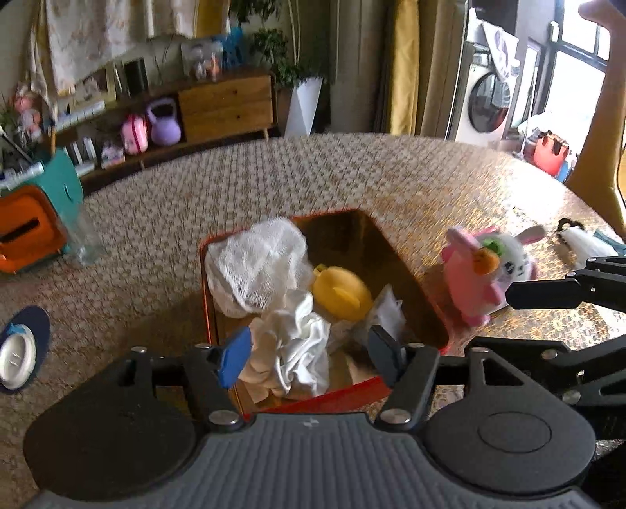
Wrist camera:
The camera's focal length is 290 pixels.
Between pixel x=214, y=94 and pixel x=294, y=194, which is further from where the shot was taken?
Pixel x=214, y=94
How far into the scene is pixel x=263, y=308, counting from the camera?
About 24.6 cm
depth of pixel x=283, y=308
About 22.6 cm
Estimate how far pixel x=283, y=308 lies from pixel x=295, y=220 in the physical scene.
About 11.1 cm
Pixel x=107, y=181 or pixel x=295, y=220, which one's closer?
Pixel x=295, y=220
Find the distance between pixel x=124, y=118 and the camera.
About 125.1 cm
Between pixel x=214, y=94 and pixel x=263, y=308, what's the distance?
About 144.4 cm
